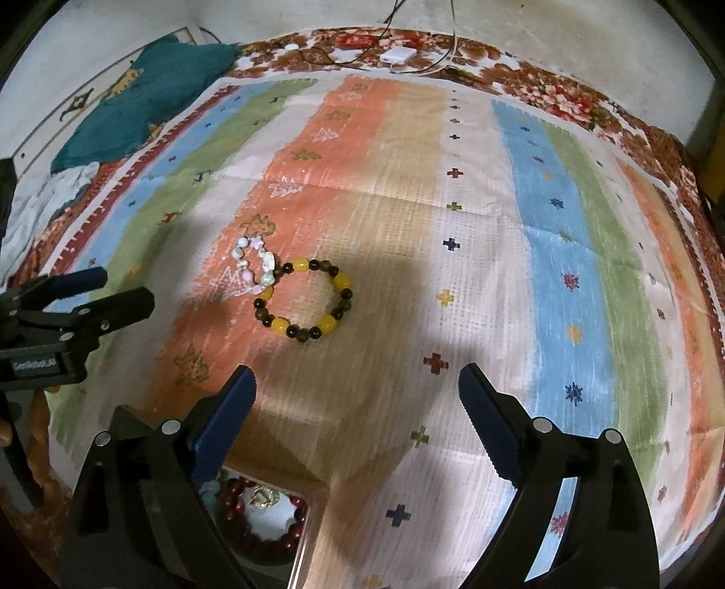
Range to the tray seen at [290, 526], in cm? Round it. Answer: 13 cm
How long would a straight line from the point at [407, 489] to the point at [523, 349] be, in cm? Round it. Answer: 14 cm
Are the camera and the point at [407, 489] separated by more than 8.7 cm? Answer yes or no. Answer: yes
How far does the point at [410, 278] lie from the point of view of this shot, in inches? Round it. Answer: 9 in
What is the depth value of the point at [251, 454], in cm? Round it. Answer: 17 cm
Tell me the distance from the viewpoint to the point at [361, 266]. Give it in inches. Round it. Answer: 10 in
